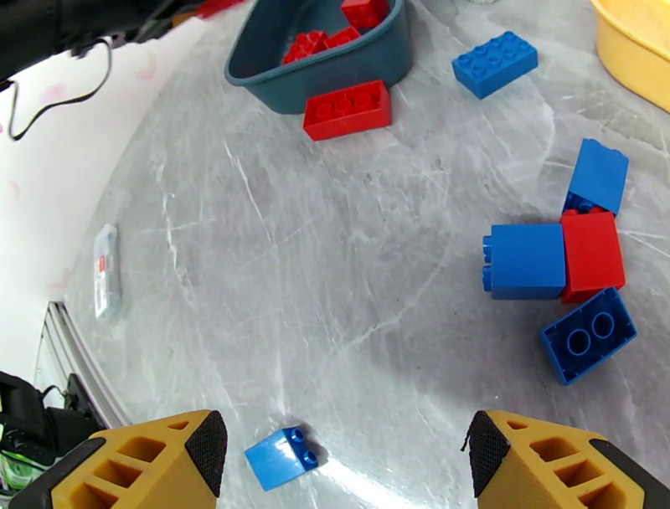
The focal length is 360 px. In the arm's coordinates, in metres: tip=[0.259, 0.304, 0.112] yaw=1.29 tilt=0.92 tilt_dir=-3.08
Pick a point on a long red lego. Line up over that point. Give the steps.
Long red lego: at (357, 108)
Going straight down, the gripper lands at: (426, 408)
Offset right in the picture ≈ -0.028 m
Offset up in the picture ≈ 0.204 m
Picture right, in the arm's axes = (cos(yaw), sin(yaw)) = (cos(1.29), sin(1.29)) = (0.277, 0.961)
Picture up, in the arm's axes = (-sin(yaw), cos(yaw)) = (-0.961, 0.277)
Move = offset right × picture right + offset up × picture up = -0.028 × (0.277, 0.961) + 0.204 × (-0.961, 0.277) = (-0.204, 0.030) m
New position = tip + move = (0.259, 0.304) + (-0.204, 0.030) = (0.055, 0.334) m
Distance to move = √((-0.204)² + 0.030²) = 0.206 m
Lined up already (within 0.02 m)? 0.206 ≥ 0.02, so no
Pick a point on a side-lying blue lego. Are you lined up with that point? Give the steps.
Side-lying blue lego: at (582, 340)
Going straight down, the gripper lands at: (426, 408)
Offset right in the picture ≈ 0.087 m
Offset up in the picture ≈ 0.025 m
Picture right, in the arm's axes = (cos(yaw), sin(yaw)) = (cos(1.29), sin(1.29)) = (0.277, 0.961)
Picture up, in the arm's axes = (-sin(yaw), cos(yaw)) = (-0.961, 0.277)
Move = offset right × picture right + offset up × picture up = 0.087 × (0.277, 0.961) + 0.025 × (-0.961, 0.277) = (0.000, 0.091) m
New position = tip + move = (0.259, 0.304) + (0.000, 0.091) = (0.259, 0.395) m
Distance to move = √(0.000² + 0.091²) = 0.091 m
Lined up (within 0.02 m)? 0.091 ≥ 0.02, so no
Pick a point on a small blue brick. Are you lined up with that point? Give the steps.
Small blue brick: at (503, 59)
Going straight down, the gripper lands at: (426, 408)
Offset right in the picture ≈ 0.089 m
Offset up in the picture ≈ 0.220 m
Picture right, in the arm's axes = (cos(yaw), sin(yaw)) = (cos(1.29), sin(1.29)) = (0.277, 0.961)
Picture up, in the arm's axes = (-sin(yaw), cos(yaw)) = (-0.961, 0.277)
Move = offset right × picture right + offset up × picture up = 0.089 × (0.277, 0.961) + 0.220 × (-0.961, 0.277) = (-0.187, 0.146) m
New position = tip + move = (0.259, 0.304) + (-0.187, 0.146) = (0.072, 0.450) m
Distance to move = √((-0.187)² + 0.146²) = 0.237 m
Lined up (within 0.02 m)? 0.237 ≥ 0.02, so no
